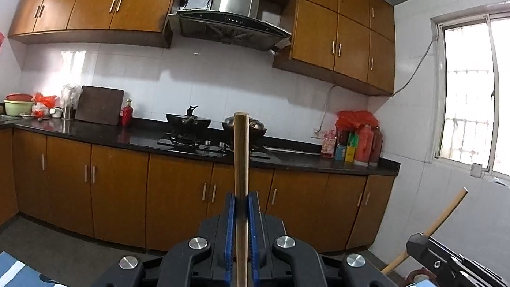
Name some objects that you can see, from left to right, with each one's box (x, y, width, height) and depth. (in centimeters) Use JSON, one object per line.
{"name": "wooden cabinet", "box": [47, 137, 47, 100], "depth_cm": 112.7}
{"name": "dark cutting board", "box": [75, 86, 49, 39], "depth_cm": 158.1}
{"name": "wooden cabinet", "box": [90, 145, 59, 102], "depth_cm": 121.4}
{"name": "wooden cabinet", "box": [146, 155, 66, 95], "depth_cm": 130.2}
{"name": "wooden cabinet", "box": [266, 170, 63, 73], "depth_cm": 146.9}
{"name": "wooden cabinet", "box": [312, 174, 55, 78], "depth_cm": 155.0}
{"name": "wooden cabinet", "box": [346, 175, 48, 74], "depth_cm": 163.3}

